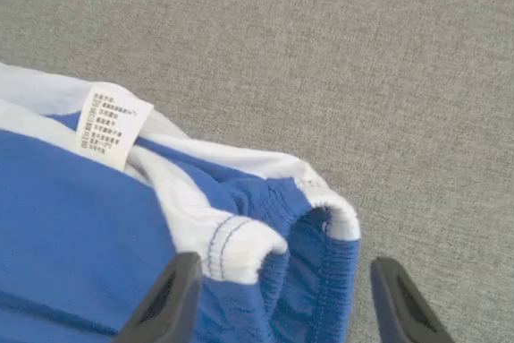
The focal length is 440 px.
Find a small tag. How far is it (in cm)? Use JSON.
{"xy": [114, 114], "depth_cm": 16.3}
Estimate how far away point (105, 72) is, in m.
0.203
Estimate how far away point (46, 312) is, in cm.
15.9
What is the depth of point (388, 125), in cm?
17.4
